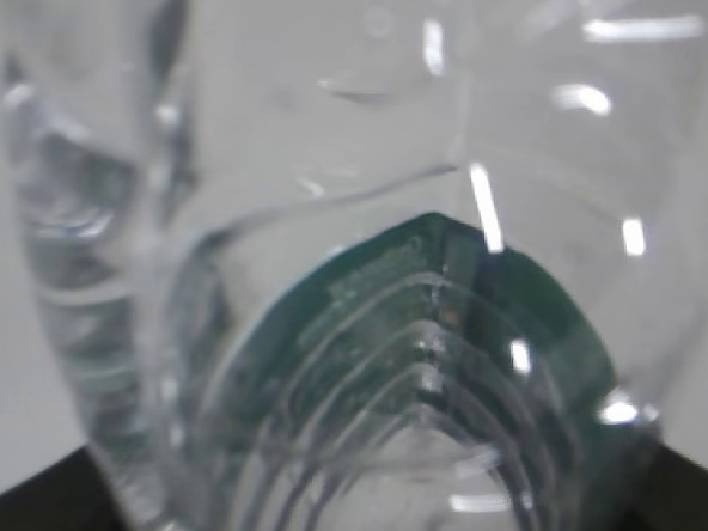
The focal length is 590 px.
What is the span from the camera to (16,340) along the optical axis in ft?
0.874

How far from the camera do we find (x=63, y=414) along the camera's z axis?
1.001 ft

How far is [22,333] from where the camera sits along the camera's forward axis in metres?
0.268

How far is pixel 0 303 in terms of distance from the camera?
0.254 m
